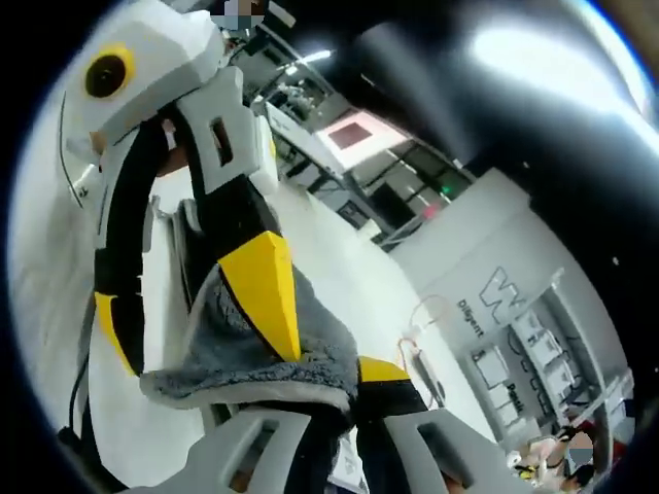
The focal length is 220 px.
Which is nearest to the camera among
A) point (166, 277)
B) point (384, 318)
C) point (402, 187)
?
point (166, 277)

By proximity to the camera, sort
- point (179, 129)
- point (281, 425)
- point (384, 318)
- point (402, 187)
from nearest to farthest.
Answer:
1. point (281, 425)
2. point (179, 129)
3. point (384, 318)
4. point (402, 187)

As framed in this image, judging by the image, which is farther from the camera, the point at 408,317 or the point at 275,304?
the point at 408,317

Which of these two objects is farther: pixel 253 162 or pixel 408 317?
pixel 408 317

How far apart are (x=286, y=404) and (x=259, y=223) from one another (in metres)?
0.08

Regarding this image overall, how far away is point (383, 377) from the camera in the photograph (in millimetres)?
82

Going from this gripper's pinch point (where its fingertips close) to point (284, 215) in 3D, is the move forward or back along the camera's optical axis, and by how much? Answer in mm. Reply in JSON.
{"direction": "forward", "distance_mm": 302}

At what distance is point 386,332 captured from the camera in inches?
20.41

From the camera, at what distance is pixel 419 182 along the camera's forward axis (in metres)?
4.01

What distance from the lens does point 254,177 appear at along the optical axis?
0.10 meters

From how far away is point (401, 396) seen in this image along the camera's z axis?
0.07 meters

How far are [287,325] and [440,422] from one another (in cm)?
7.1

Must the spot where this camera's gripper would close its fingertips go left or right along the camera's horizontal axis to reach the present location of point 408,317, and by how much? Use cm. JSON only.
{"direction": "right", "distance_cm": 24.3}

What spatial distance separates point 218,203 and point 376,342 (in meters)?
0.43

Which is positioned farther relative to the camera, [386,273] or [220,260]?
[386,273]

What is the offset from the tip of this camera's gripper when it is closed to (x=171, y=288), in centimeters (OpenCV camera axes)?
(-16.5, -2.6, 2.2)

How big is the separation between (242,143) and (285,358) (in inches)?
4.30

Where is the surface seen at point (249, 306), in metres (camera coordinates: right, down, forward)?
(-0.042, 0.023, 0.091)

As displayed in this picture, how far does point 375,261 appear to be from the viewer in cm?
87.5

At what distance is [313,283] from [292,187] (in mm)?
312

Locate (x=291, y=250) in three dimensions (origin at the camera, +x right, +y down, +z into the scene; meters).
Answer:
(-0.089, -0.009, 0.377)

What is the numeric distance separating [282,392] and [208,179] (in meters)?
0.10

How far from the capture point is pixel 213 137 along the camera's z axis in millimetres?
92

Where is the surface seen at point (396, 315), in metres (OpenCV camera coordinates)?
(0.179, 0.199, 0.690)

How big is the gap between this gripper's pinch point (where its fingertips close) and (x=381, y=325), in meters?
0.42

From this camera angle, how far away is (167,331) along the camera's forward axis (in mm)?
125

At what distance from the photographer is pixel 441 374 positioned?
73.6 centimetres
